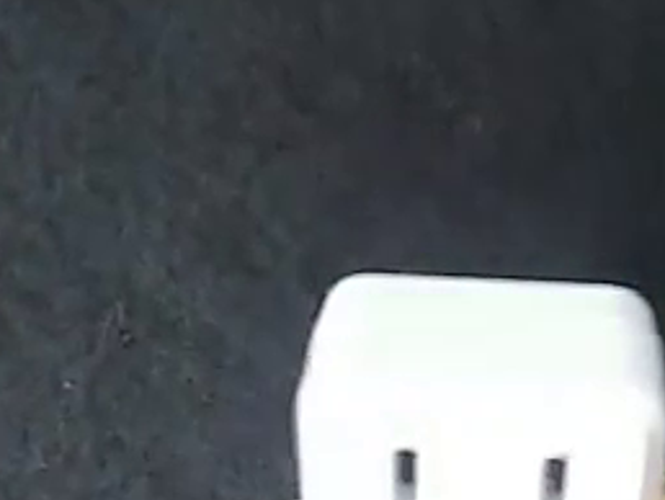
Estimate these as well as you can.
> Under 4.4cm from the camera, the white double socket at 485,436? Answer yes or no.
no
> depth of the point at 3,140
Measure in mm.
around 156mm
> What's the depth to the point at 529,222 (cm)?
around 13.3cm
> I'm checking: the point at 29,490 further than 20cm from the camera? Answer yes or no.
no
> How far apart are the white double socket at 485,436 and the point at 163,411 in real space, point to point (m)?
around 0.061m
